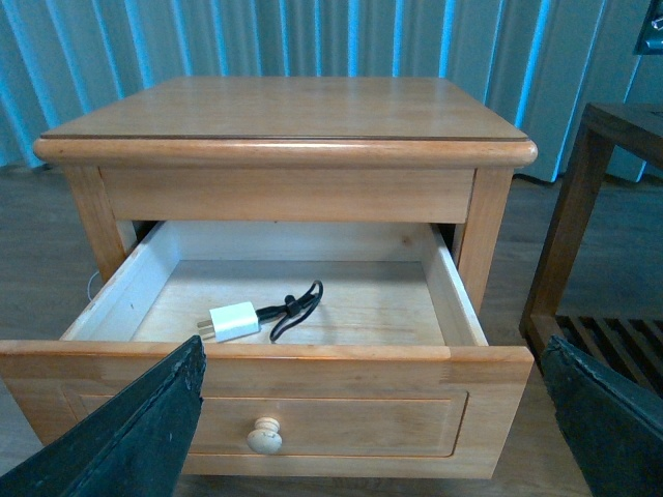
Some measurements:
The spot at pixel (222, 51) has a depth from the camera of 1.423 m.
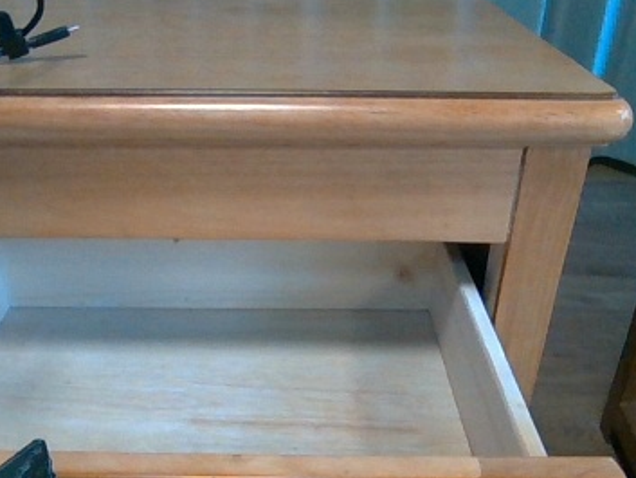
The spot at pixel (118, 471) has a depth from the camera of 0.261 m.
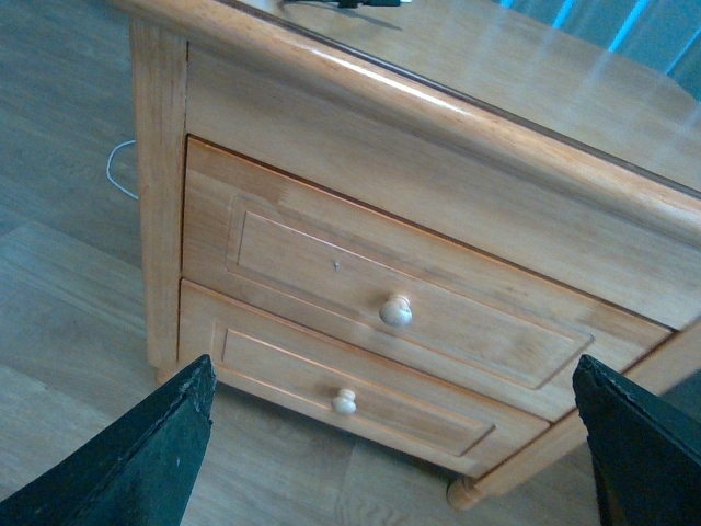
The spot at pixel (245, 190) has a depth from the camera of 0.318 m.
